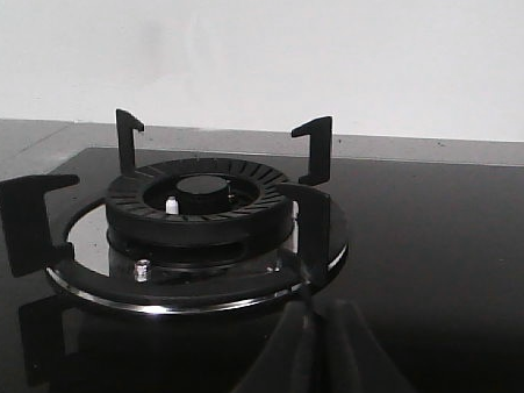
the empty burner @ (187, 222) left-right relation to gripper: Left.
depth of the empty burner @ (187, 222): 11.6 in.
